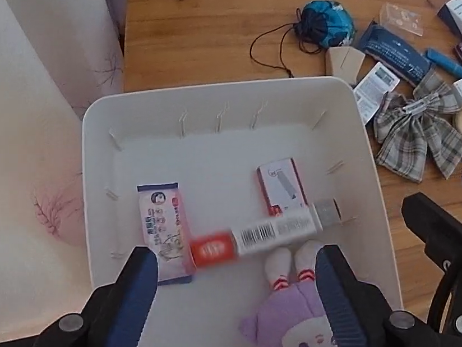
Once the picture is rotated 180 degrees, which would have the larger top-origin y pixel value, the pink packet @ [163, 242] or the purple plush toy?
the pink packet
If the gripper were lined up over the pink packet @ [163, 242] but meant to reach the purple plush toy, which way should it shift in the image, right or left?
right
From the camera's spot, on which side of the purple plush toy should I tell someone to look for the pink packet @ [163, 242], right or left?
left
